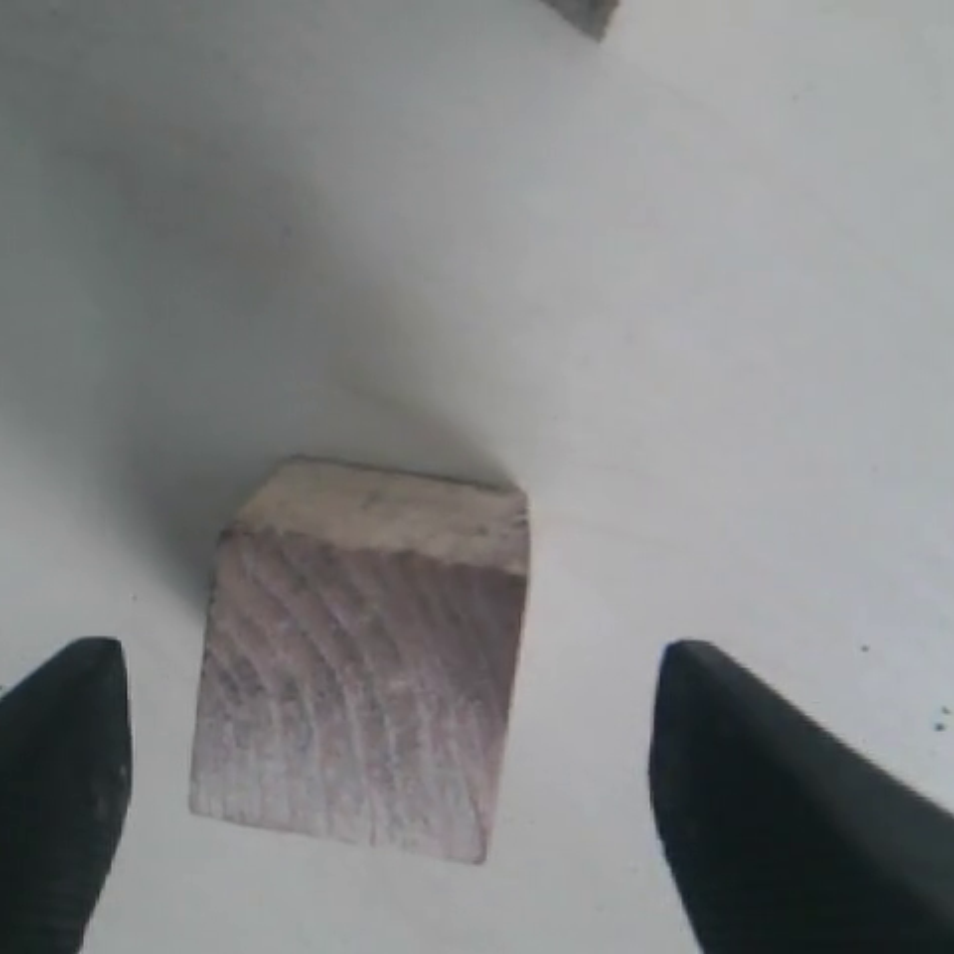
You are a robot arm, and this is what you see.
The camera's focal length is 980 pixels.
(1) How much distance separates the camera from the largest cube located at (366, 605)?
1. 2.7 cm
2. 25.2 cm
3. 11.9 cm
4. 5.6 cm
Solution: 3
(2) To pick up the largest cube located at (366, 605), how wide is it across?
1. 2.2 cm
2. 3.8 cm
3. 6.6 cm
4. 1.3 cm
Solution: 2
